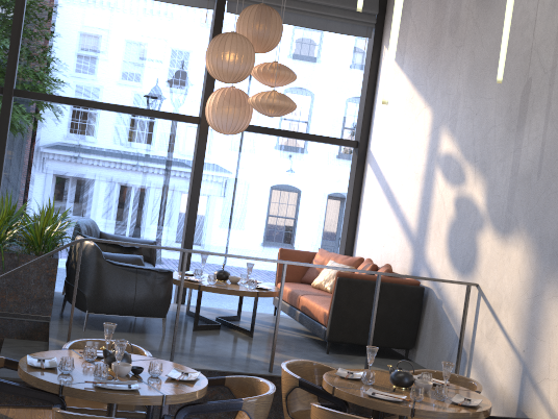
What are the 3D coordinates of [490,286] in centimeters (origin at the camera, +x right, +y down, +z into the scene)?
(164, 59, 718)

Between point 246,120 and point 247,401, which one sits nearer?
point 247,401

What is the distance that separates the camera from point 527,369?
6511 mm

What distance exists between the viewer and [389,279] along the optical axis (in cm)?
820

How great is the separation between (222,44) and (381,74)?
247 cm

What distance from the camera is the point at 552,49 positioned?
672cm

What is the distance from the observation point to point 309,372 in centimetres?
658

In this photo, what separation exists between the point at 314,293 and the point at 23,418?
4.35 m

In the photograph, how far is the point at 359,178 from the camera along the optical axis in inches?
410

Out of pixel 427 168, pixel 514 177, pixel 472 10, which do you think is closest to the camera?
pixel 514 177

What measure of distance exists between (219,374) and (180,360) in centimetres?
35

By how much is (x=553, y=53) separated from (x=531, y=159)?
78 cm

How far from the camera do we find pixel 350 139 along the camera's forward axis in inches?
416

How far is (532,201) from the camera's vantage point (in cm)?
673

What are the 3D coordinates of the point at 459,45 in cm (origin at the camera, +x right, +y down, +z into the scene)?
(163, -148, 831)

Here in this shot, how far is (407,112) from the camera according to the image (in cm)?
934

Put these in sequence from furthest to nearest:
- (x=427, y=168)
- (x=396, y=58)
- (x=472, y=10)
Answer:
(x=396, y=58) > (x=427, y=168) > (x=472, y=10)

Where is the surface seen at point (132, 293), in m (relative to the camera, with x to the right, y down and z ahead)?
(-1.22, 0.70, 7.72)

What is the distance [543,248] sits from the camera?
649 cm

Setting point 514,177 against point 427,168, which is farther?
point 427,168

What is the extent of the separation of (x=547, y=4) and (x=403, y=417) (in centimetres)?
322

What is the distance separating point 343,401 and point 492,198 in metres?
2.31

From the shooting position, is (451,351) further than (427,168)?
No
